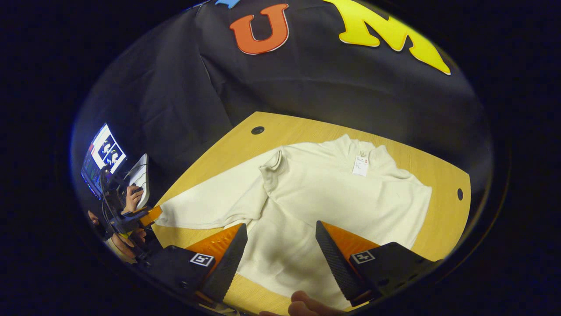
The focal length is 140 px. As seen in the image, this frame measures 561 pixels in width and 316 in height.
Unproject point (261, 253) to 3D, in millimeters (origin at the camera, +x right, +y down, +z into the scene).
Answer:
(-42, 218, 234)

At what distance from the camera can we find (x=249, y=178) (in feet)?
1.246

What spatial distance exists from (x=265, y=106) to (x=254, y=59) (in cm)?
26.8

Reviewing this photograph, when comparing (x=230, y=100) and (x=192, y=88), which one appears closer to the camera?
(x=192, y=88)

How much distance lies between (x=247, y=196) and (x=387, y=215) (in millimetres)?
329

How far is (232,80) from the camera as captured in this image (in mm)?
572

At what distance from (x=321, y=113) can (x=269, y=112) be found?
0.265 m

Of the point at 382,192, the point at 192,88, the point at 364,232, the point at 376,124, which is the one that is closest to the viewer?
the point at 364,232

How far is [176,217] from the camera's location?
335 millimetres

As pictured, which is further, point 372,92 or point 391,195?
point 372,92

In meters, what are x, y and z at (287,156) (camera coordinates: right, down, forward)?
(0.018, -0.018, 0.393)

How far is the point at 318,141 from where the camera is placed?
44.2 centimetres

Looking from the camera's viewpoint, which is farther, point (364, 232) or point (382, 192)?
point (382, 192)

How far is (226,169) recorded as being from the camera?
436mm

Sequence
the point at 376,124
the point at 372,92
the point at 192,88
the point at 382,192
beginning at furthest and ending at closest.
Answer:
the point at 192,88, the point at 376,124, the point at 372,92, the point at 382,192

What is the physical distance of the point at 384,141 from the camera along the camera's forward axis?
385 millimetres

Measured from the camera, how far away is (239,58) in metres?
0.438

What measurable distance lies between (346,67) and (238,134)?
498mm

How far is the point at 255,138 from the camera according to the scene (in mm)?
512

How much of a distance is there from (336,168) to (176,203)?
0.532 meters

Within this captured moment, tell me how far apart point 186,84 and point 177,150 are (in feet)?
1.579

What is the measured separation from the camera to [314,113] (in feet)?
1.684

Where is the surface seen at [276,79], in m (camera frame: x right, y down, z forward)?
(-0.020, -0.366, 0.466)
